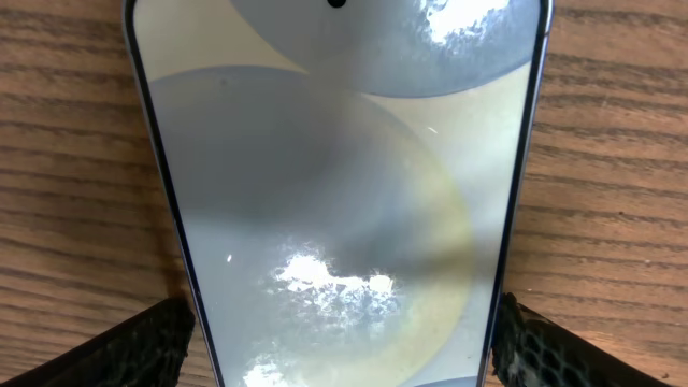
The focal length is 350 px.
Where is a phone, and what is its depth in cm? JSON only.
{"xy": [340, 109], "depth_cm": 7.2}
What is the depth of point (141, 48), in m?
0.067
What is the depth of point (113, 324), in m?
0.098
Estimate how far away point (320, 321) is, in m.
0.094
